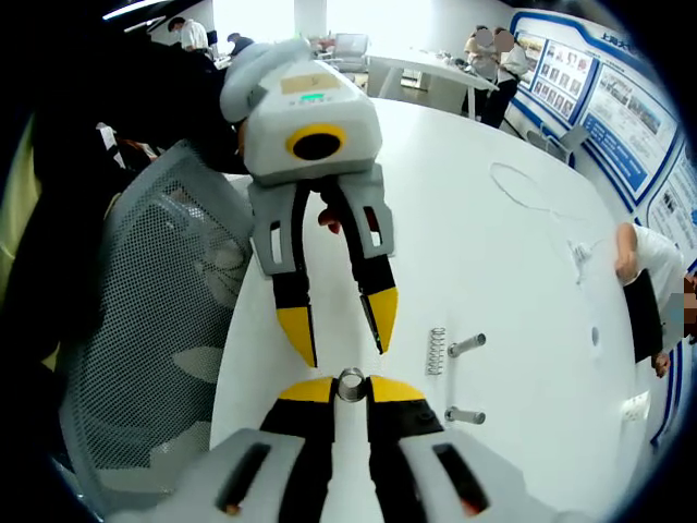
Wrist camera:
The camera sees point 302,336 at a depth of 141 mm.
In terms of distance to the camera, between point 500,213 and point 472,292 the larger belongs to point 500,213.
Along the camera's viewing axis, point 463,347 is 201 mm out.
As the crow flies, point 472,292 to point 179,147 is 391 mm.
